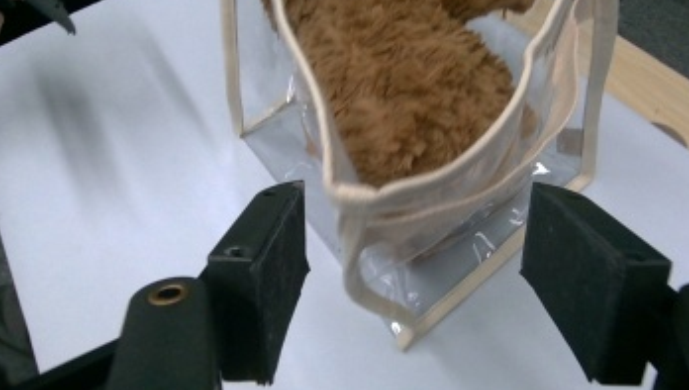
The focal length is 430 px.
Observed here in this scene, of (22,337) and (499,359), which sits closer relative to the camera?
(499,359)

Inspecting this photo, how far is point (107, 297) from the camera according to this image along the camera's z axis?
1.165 feet

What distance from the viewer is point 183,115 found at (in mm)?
435

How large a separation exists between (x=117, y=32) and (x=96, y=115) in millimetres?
124

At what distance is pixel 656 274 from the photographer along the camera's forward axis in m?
0.07

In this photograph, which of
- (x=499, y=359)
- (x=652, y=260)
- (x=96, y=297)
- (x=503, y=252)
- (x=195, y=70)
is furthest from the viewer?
(x=195, y=70)

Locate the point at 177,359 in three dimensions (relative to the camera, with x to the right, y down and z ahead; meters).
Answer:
(-0.021, 0.021, 0.056)

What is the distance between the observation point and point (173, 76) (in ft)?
1.52

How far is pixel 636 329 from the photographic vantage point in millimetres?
69

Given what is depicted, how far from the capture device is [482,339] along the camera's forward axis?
0.958 feet

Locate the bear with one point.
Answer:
(400, 62)

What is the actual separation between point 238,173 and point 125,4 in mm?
308

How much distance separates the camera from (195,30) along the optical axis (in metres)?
0.49

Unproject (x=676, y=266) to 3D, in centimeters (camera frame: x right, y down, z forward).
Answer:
(23.6, 5.1, 29.1)

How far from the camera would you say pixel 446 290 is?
31.1 centimetres

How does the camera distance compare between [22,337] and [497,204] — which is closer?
[497,204]

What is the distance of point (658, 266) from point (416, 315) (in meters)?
0.25

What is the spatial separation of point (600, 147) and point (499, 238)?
12.2 centimetres
